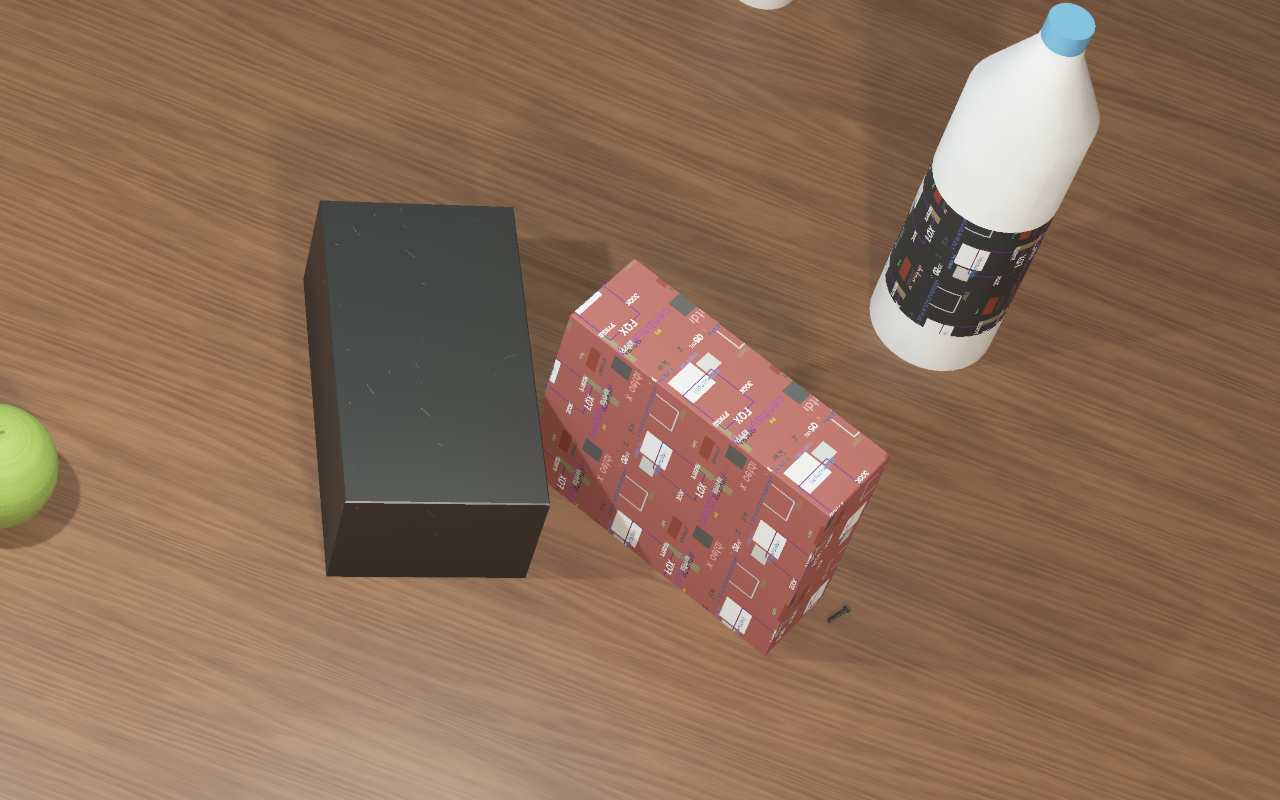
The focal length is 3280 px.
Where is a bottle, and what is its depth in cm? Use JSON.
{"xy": [989, 196], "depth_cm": 209.0}
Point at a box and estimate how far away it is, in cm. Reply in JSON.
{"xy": [703, 456], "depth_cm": 199.0}
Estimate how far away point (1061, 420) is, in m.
2.236
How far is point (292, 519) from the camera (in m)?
2.061
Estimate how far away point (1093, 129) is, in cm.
206.9
